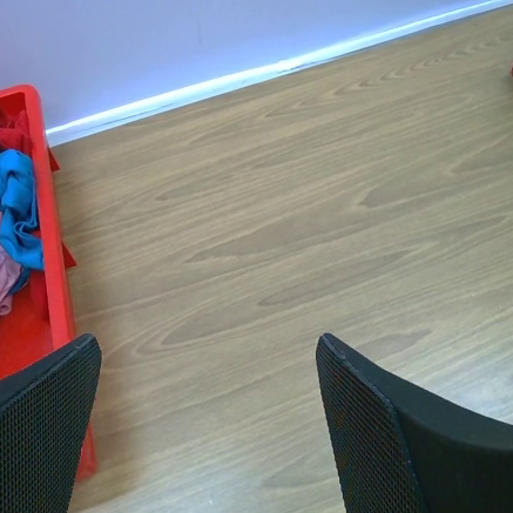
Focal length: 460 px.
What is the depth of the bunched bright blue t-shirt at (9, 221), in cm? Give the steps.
True size ~ 13.1 cm
Endpoints: (3, 151), (16, 290)
Size in pixels = sqrt((16 - 3)**2 + (290 - 151)**2) = 140 px
Depth = focal length * true size / size in pixels = 460 * 13.1 / 140 = 43.0 cm
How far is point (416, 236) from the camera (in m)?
0.451
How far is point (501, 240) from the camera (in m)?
0.438
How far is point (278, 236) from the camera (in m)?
0.467
